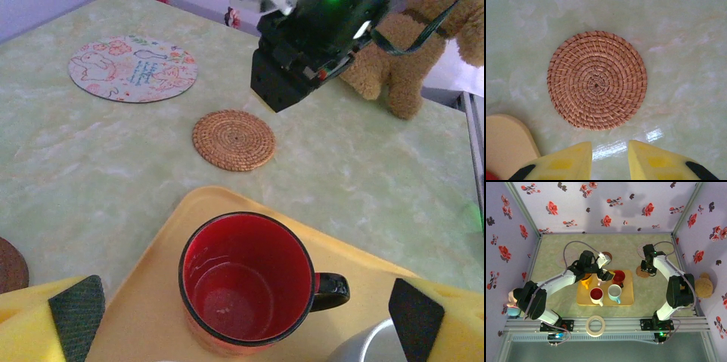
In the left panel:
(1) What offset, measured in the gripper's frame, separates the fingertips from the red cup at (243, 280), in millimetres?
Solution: left by 2; down by 136; forward by 120
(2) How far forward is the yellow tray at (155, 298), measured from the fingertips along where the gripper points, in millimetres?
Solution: 100
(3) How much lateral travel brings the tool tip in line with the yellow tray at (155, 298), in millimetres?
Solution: left by 77
